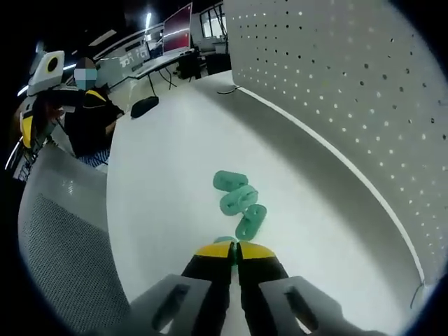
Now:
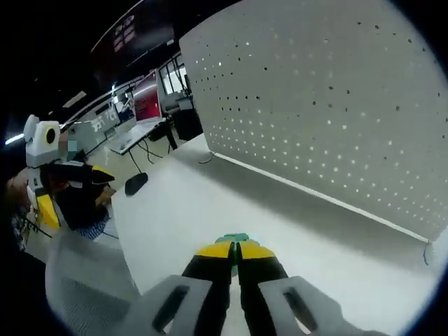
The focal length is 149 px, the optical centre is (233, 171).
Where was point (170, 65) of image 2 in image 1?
[212, 12]
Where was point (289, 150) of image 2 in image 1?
[326, 95]
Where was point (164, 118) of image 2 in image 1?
[192, 49]
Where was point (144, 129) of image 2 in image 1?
[168, 58]
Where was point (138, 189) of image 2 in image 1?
[145, 112]
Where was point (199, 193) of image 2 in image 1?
[207, 121]
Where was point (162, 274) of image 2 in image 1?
[135, 204]
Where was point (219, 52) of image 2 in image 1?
out of view
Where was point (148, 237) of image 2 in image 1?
[136, 161]
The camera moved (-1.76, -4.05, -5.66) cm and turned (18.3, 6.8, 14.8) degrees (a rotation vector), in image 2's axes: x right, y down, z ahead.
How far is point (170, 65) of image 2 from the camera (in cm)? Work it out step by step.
In image 1: (212, 12)
Lens distortion: too large to triangulate
Depth ~ 441.8 cm
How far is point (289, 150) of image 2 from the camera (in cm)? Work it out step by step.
In image 1: (326, 95)
Lens distortion: too large to triangulate
Depth ~ 26.3 cm
